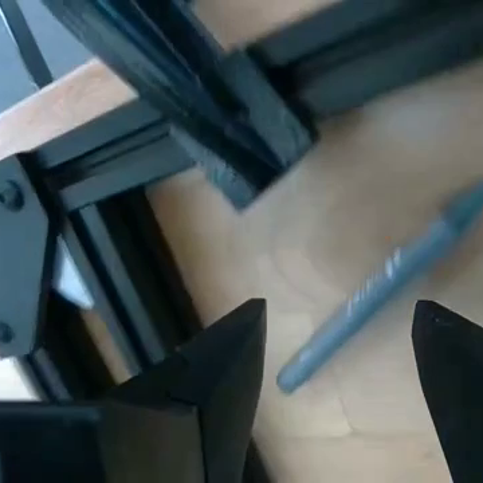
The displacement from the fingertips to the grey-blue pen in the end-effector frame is 0.5 inches right, 0.2 inches up and 0.5 inches forward.
